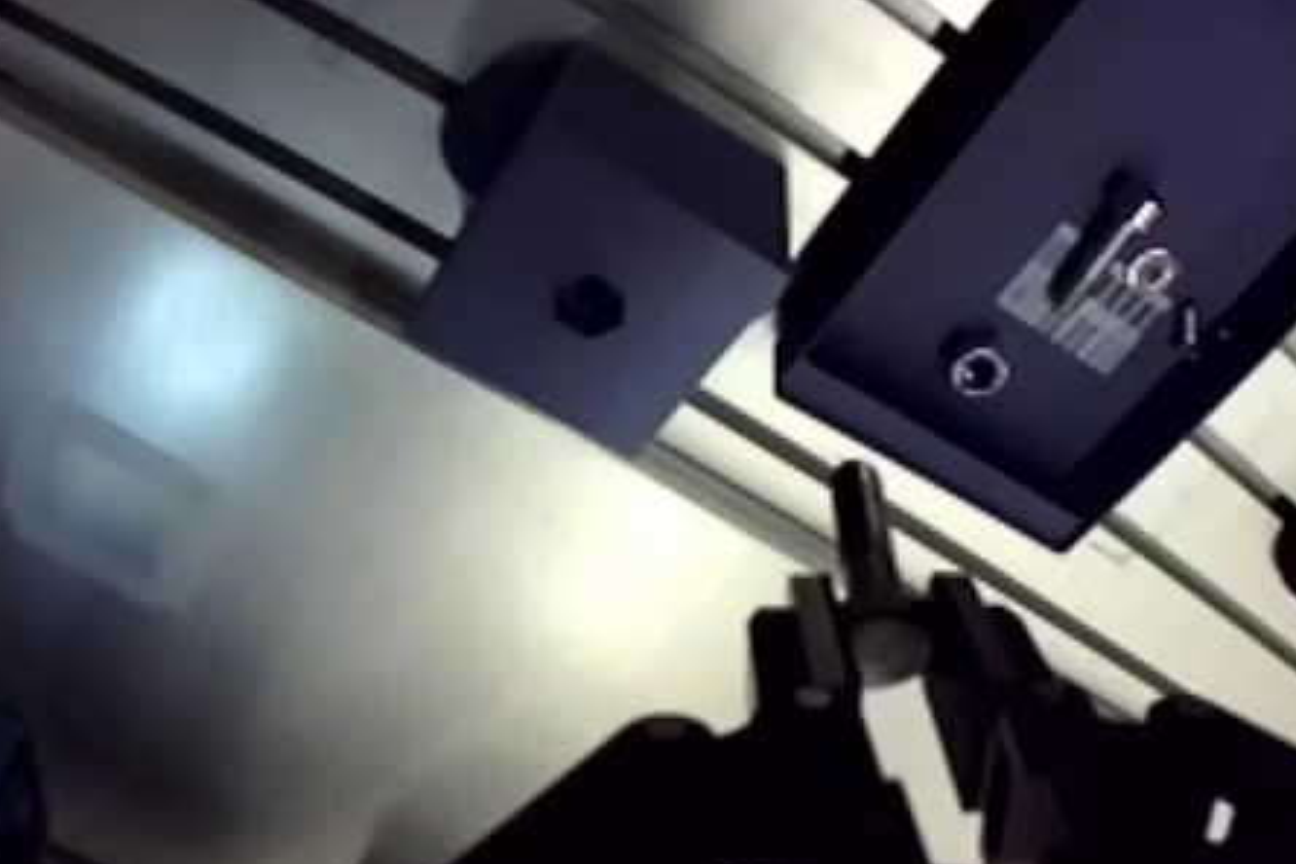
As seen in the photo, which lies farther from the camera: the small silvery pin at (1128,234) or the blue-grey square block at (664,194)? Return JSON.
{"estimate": "small silvery pin"}
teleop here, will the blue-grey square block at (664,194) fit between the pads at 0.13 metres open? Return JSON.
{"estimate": true}
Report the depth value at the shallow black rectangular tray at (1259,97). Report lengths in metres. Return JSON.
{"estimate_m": 0.289}
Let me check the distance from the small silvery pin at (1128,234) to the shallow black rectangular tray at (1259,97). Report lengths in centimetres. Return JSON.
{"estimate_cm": 6.2}
